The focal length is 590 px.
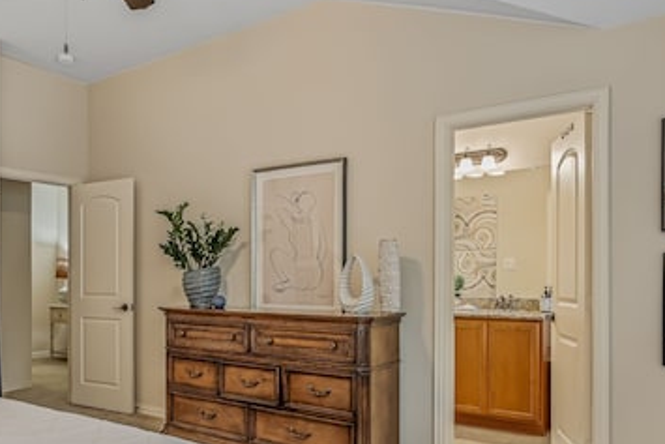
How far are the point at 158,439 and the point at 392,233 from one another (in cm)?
219

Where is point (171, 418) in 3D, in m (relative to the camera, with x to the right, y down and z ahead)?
(-1.11, 1.35, 3.84)

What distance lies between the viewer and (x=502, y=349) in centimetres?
480

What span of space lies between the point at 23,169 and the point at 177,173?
1.30 metres

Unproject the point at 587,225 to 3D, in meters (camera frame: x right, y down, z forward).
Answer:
(1.34, 0.04, 3.44)

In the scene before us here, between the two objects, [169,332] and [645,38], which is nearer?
[645,38]

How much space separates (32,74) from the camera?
4760 millimetres

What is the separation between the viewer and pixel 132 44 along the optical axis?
450cm

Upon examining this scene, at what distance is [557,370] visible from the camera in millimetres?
4032

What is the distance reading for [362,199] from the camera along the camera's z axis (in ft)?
12.7

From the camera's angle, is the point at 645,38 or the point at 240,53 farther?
the point at 240,53

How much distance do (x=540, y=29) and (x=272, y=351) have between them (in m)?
2.28

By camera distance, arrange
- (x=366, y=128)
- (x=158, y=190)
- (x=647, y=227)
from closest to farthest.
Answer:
(x=647, y=227) < (x=366, y=128) < (x=158, y=190)

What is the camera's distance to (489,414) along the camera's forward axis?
4.78m

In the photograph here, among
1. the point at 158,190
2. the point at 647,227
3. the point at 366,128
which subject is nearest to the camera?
the point at 647,227

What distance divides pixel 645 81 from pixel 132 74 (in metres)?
3.72

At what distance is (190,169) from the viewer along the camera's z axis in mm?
4606

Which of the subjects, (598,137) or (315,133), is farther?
(315,133)

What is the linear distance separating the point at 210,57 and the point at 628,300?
324 cm

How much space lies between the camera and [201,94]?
461cm

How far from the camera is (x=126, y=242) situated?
4713mm

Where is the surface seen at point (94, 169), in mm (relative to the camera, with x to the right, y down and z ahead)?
(-2161, -479, 5166)

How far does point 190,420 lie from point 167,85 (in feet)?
8.80
